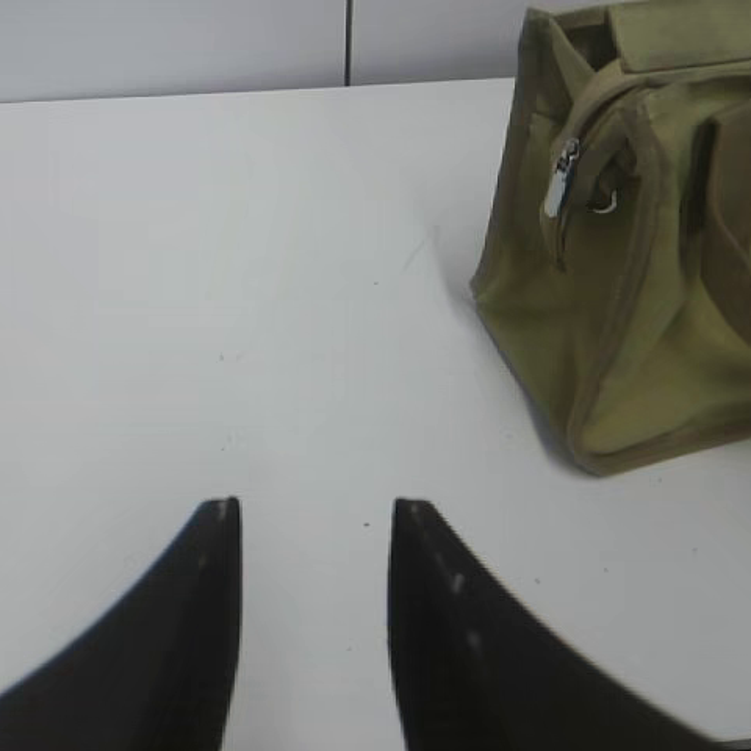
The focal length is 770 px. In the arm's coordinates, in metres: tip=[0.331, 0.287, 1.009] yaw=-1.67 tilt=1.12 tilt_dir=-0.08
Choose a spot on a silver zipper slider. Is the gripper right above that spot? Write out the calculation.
Silver zipper slider: pixel (564, 176)
Where the gripper would land: below the picture
Offset right in the picture: about 0.117 m
Offset up in the picture: about 0.250 m
Picture right, in the arm's axes = (cos(yaw), sin(yaw)) = (cos(-1.67), sin(-1.67)) = (-0.099, -0.995)
Picture up, in the arm's axes = (-sin(yaw), cos(yaw)) = (0.995, -0.099)
Move = offset right * picture right + offset up * picture up = 0.117 * (-0.099, -0.995) + 0.250 * (0.995, -0.099) = (0.237, -0.141) m
New position = tip + move = (0.331, 0.287) + (0.237, -0.141) = (0.568, 0.146) m
Length of the move = sqrt(0.237^2 + (-0.141)^2) = 0.276 m
Lined up (within 0.02 m)? 0.276 >= 0.02, so no
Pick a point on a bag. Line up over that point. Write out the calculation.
Bag: pixel (651, 252)
Where the gripper would land: below the picture
Offset right in the picture: about 0.143 m
Offset up in the picture: about 0.198 m
Picture right, in the arm's axes = (cos(yaw), sin(yaw)) = (cos(-1.67), sin(-1.67)) = (-0.099, -0.995)
Picture up, in the arm's axes = (-sin(yaw), cos(yaw)) = (0.995, -0.099)
Move = offset right * picture right + offset up * picture up = 0.143 * (-0.099, -0.995) + 0.198 * (0.995, -0.099) = (0.183, -0.162) m
New position = tip + move = (0.331, 0.287) + (0.183, -0.162) = (0.514, 0.125) m
Length of the move = sqrt(0.183^2 + (-0.162)^2) = 0.244 m
Lined up already (within 0.02 m)? 0.244 >= 0.02, so no
